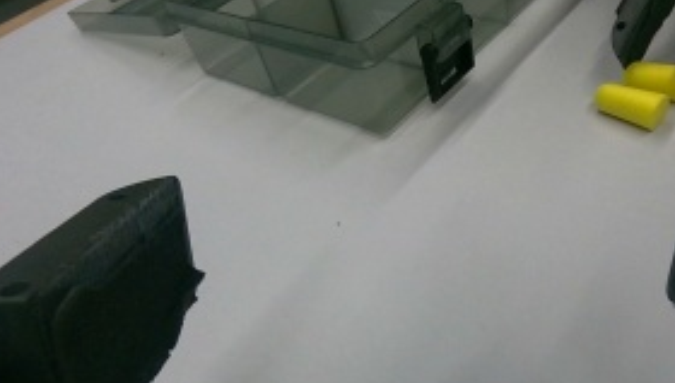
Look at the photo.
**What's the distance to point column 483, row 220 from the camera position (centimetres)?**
Approx. 17 cm

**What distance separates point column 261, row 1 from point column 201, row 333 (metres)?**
Approx. 0.19 m

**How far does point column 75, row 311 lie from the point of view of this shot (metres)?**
Approx. 0.06 m

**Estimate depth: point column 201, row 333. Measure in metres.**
Approx. 0.16 m

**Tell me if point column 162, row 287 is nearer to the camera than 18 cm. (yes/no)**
Yes

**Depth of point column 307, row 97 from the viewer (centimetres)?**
Approx. 23 cm

